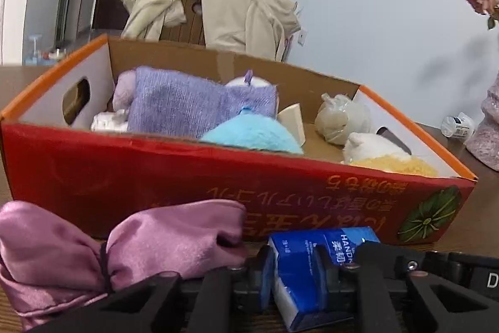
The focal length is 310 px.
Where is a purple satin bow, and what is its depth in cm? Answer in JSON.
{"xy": [104, 254], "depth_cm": 10.9}
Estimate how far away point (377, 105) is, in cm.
36.7
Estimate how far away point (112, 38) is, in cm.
27.7
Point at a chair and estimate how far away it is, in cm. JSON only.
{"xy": [190, 29], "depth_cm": 83.5}
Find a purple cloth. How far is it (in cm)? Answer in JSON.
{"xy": [196, 103], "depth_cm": 24.3}
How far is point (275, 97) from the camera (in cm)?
28.0
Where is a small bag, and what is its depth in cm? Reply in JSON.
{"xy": [340, 118], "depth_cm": 34.9}
